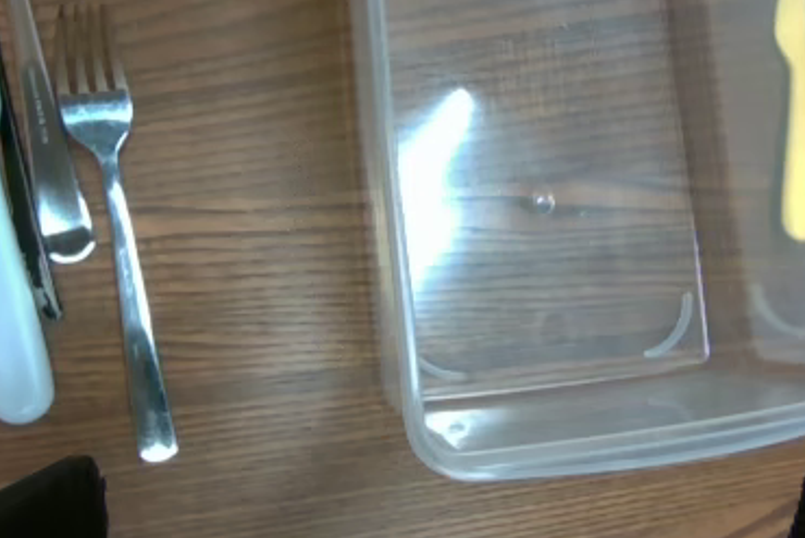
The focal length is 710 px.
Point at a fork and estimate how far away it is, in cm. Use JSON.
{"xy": [90, 77], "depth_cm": 27.7}
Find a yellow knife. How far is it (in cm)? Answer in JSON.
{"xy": [801, 199], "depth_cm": 29.6}
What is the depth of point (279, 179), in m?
0.30
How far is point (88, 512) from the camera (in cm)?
9.2
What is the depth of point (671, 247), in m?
0.34
